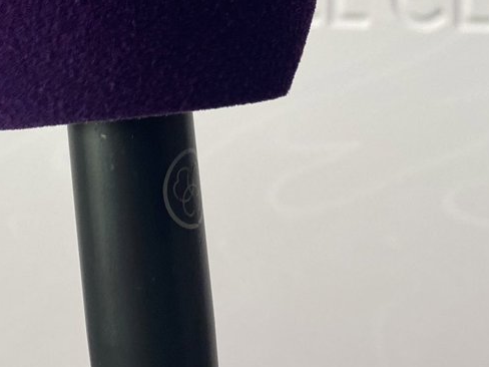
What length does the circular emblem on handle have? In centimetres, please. Roughly 1.5 centimetres.
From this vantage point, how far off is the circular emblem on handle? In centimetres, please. Roughly 36.7 centimetres.
